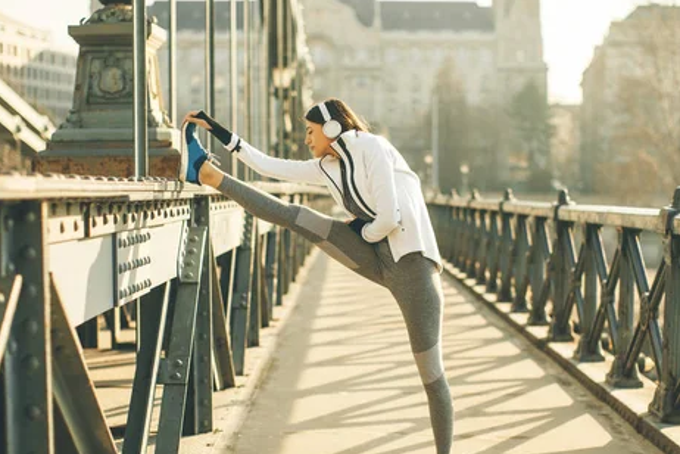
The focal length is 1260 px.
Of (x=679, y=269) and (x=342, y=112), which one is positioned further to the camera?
(x=679, y=269)

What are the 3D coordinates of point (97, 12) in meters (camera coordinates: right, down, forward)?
(-1.17, -1.04, 6.14)

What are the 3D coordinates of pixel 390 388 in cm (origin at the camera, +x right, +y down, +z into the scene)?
(30, 94, 739)

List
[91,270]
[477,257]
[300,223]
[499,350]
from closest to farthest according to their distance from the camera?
[91,270] < [300,223] < [499,350] < [477,257]

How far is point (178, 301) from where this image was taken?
5.16m

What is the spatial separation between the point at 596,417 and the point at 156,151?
2.56 meters

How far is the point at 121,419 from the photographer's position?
6422 mm

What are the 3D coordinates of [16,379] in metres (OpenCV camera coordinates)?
(-0.64, 0.30, 2.51)

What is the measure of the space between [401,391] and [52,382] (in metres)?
4.69

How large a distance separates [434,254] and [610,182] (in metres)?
42.7

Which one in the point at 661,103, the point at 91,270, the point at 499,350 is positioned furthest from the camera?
the point at 661,103

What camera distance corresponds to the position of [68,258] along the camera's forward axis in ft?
10.0

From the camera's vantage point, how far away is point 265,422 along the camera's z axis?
6.25 meters

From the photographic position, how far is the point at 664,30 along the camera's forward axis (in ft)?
141

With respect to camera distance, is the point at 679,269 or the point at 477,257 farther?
the point at 477,257

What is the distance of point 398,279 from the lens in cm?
469

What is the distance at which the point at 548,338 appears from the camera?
9159mm

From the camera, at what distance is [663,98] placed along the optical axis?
43.1 metres

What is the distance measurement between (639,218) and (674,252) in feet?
2.25

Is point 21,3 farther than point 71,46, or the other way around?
point 71,46

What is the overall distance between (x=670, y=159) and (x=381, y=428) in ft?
123

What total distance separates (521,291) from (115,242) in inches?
324

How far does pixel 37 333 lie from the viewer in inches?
99.3
